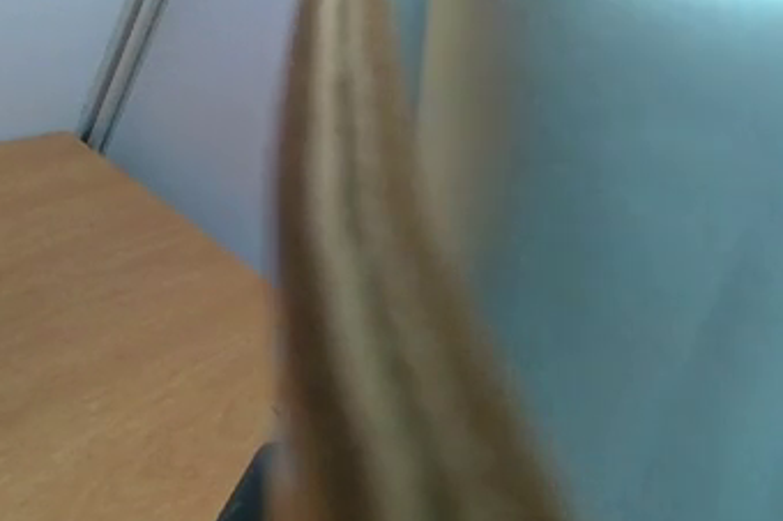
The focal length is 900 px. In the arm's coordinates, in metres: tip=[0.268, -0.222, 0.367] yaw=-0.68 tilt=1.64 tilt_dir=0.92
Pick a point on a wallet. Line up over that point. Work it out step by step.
Wallet: at (728, 84)
Spot straight below the gripper: (325, 490)
Offset right in the image ≈ 0.018 m
Offset up in the image ≈ 0.007 m
Image right, in the arm's axes = (cos(yaw), sin(yaw)) = (cos(-0.68), sin(-0.68)) = (0.778, -0.629)
Image up, in the arm's axes = (-sin(yaw), cos(yaw)) = (0.629, 0.778)
Move = offset right * image right + offset up * image up = 0.018 * (0.778, -0.629) + 0.007 * (0.629, 0.778) = (0.018, -0.006) m
New position = tip + move = (0.268, -0.222) + (0.018, -0.006) = (0.286, -0.228) m
Length of the move = sqrt(0.018^2 + (-0.006)^2) = 0.019 m
Lined up before moving (within 0.02 m)? 0.019 < 0.02, so yes
